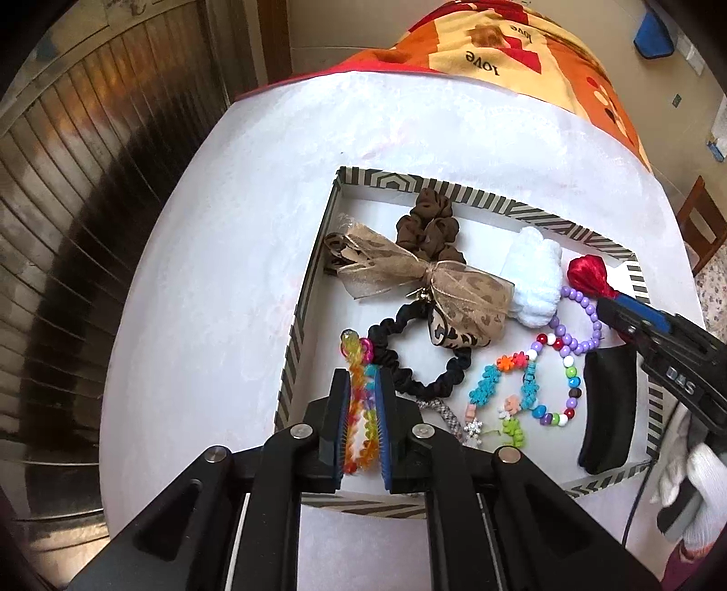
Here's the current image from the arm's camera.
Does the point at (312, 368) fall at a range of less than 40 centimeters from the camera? yep
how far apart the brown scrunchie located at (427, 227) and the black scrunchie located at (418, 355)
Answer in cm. 9.2
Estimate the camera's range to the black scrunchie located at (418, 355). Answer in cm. 18.0
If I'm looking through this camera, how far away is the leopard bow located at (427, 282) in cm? 17.4
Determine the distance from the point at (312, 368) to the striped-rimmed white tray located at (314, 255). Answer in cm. 7.0
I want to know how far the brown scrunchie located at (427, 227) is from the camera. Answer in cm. 19.7
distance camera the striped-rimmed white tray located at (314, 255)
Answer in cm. 16.7
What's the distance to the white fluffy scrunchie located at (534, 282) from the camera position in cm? 16.7
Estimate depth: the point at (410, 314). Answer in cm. 17.4
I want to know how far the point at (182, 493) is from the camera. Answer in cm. 4.9
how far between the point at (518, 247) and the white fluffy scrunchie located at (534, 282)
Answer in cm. 3.6
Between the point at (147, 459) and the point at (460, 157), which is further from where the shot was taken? point at (460, 157)
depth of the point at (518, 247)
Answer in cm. 18.8
